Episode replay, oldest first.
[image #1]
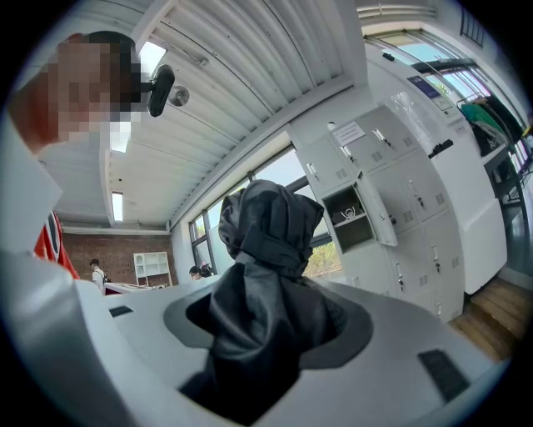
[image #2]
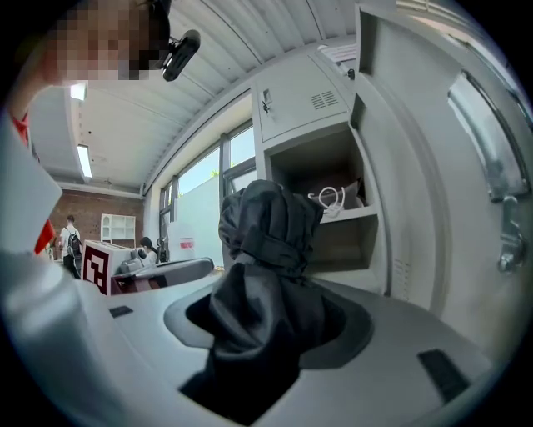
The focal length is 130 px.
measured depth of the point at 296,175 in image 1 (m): 1.83
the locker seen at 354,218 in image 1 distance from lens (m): 0.78
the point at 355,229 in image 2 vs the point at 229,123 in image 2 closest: point at 355,229 in image 2
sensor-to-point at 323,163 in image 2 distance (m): 0.46
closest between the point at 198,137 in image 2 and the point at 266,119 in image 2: point at 266,119 in image 2
